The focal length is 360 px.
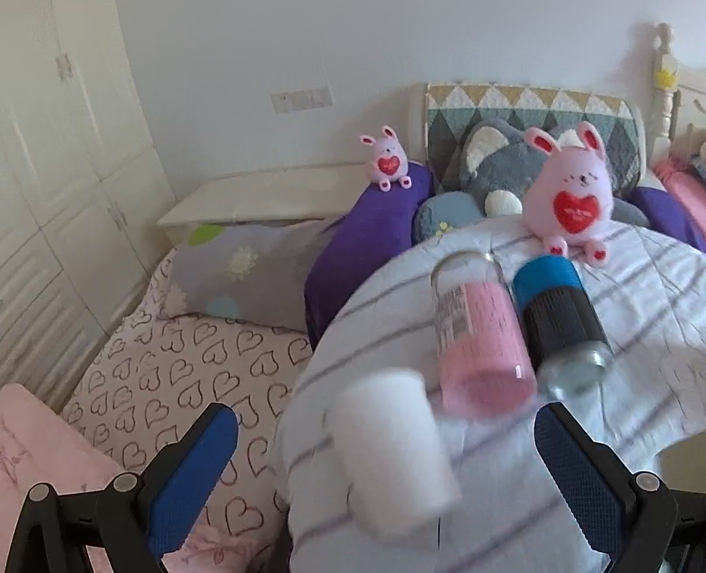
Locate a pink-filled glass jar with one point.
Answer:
(479, 345)

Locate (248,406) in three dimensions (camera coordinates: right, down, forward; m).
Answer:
(-0.256, 0.287, 0.808)

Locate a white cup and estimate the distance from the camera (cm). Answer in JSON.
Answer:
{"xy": [392, 467], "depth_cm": 17.7}

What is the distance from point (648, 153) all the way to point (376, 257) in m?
1.041

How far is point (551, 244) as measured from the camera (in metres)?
0.358

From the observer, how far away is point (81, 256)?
1.338m

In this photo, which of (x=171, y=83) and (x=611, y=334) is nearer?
(x=611, y=334)

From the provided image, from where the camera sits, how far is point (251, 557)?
46.4 centimetres

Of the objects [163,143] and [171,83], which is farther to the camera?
[163,143]

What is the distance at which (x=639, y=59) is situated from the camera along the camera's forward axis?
0.696m

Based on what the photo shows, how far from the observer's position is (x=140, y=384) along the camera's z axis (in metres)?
0.932

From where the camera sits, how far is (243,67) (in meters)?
1.246

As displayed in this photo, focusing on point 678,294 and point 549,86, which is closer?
point 678,294

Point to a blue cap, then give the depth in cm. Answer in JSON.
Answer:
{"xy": [548, 277], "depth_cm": 26.4}

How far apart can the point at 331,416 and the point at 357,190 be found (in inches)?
41.81

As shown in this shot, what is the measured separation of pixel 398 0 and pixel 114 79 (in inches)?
55.79

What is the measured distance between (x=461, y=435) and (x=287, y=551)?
22.73 inches

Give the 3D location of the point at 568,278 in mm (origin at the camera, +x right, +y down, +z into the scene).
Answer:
(176, -8, 257)

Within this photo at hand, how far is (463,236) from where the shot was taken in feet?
1.408

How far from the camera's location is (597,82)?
827 millimetres

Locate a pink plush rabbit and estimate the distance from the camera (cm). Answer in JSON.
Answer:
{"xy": [572, 205], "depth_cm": 33.9}
